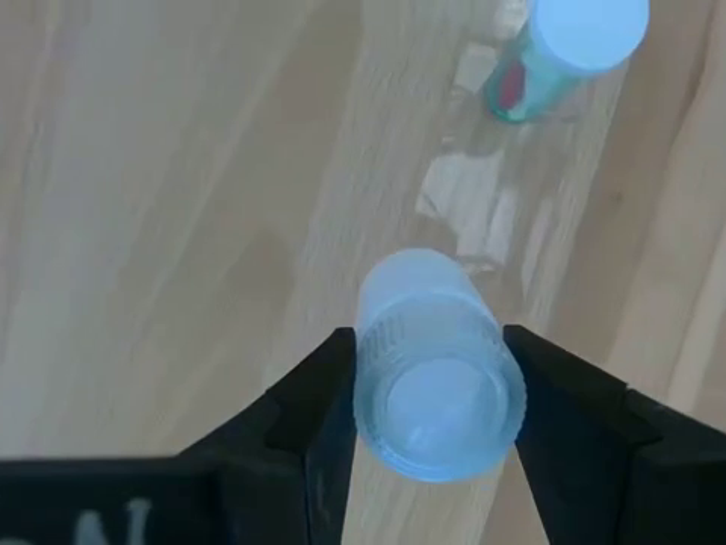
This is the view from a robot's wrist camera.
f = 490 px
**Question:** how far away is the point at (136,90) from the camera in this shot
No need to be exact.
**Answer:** 0.18 meters

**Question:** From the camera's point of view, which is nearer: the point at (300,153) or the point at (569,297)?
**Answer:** the point at (300,153)

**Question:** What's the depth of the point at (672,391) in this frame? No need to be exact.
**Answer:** 0.22 meters

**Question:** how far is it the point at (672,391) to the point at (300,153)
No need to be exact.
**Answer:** 0.20 meters

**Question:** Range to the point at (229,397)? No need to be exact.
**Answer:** 0.18 meters

